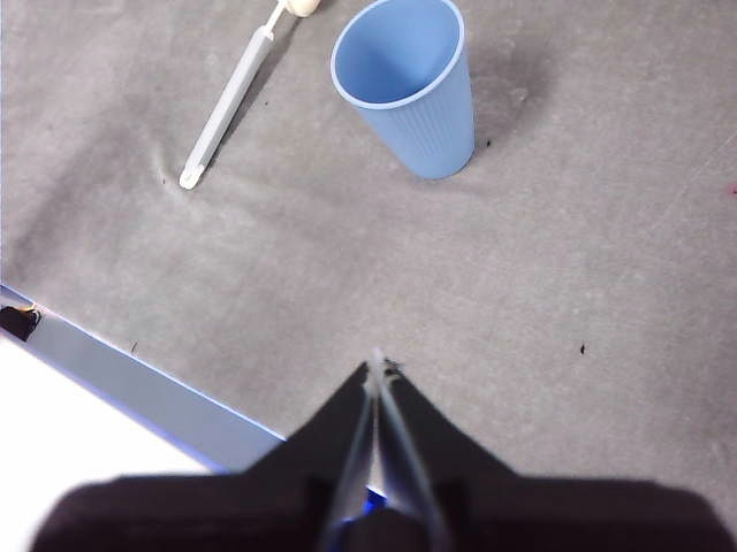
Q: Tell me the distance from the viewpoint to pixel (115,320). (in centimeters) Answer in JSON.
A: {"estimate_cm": 45.5}
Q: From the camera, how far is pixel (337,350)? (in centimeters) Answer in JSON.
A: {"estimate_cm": 37.4}
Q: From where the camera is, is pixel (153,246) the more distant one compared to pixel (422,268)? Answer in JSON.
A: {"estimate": true}
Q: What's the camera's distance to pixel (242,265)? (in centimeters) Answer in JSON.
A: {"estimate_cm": 42.8}
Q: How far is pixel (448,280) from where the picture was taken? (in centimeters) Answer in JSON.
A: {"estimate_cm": 36.1}
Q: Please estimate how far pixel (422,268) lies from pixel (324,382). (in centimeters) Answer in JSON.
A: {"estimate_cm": 10.7}
